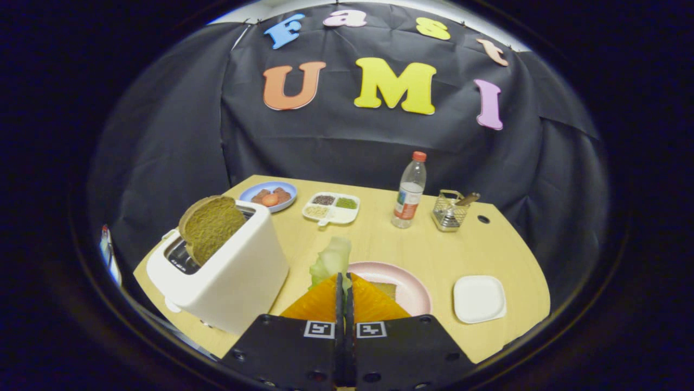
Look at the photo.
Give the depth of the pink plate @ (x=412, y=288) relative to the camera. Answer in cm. 26.9
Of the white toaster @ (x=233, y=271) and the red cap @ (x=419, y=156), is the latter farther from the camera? Yes.
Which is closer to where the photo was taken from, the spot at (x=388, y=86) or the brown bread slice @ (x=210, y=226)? brown bread slice @ (x=210, y=226)
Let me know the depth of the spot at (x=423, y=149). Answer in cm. 71.3
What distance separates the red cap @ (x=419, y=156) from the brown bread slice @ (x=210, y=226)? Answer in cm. 42.2
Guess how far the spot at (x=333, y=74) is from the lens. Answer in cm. 57.1
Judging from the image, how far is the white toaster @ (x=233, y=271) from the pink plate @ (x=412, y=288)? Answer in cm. 28.9
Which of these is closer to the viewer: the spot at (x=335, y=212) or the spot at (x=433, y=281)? spot at (x=433, y=281)
